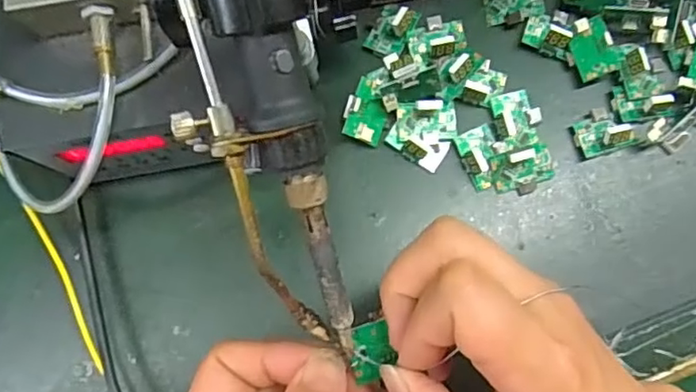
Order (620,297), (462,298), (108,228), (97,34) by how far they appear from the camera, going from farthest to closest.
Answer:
1. (108,228)
2. (620,297)
3. (97,34)
4. (462,298)

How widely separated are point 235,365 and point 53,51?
154mm

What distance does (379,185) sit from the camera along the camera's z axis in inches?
12.38

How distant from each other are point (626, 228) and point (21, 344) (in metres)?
0.313

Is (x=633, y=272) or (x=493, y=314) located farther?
(x=633, y=272)

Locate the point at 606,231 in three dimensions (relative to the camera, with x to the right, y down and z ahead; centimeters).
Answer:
(13.5, 1.8, 30.1)

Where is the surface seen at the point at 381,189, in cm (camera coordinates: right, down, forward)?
(1.8, -0.3, 31.4)

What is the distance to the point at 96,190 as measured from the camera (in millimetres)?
327

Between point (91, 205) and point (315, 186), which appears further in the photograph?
point (91, 205)

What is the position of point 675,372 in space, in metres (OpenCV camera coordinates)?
(0.164, 0.088, 0.283)

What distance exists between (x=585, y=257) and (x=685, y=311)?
5.6 cm

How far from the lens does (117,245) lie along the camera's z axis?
12.75 inches

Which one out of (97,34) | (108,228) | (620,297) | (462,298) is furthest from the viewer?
(108,228)

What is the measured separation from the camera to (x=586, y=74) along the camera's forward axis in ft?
0.994

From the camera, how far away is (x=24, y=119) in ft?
0.861

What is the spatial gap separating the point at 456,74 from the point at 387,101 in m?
0.037

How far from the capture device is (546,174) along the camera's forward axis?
0.302m

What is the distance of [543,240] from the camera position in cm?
30.3

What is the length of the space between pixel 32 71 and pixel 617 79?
27.4 centimetres

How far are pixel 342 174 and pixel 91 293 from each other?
0.443 feet

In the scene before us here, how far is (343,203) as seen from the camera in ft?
1.033

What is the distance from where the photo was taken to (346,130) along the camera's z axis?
308 millimetres

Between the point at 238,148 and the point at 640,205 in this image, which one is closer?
the point at 238,148
